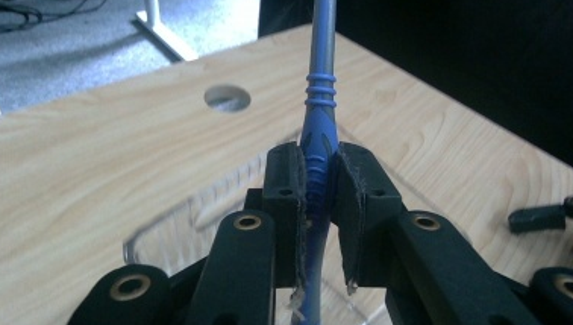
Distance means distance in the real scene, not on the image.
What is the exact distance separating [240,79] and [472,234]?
0.927ft

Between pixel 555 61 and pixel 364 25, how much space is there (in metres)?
0.645

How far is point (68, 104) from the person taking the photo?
1.007 feet

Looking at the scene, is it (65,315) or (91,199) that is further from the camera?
(91,199)

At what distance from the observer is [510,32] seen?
0.988m

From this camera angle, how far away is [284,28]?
1.347 m

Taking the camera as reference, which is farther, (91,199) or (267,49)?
(267,49)

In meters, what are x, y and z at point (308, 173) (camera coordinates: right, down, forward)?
(0.007, 0.004, 0.102)

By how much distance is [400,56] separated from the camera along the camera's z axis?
1.260 m

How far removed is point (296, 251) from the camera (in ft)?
0.259

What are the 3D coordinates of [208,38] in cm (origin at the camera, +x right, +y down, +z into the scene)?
(-39.3, -62.2, 165.0)

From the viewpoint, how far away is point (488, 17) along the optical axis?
101.2 cm

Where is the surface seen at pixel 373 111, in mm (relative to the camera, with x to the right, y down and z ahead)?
(102, -59, 384)

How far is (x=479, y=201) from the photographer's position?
311 mm

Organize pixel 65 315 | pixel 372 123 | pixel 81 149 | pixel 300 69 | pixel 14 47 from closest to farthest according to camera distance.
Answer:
pixel 65 315 → pixel 81 149 → pixel 372 123 → pixel 300 69 → pixel 14 47

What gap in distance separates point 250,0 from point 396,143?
6.648ft

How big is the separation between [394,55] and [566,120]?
23.12 inches

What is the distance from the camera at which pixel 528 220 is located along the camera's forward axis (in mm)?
274

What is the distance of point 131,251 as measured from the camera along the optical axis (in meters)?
0.102

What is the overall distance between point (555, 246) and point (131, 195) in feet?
1.185

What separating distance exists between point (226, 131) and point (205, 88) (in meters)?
0.071

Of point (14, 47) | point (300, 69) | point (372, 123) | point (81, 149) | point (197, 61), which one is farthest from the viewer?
point (14, 47)

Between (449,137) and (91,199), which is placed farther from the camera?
(449,137)
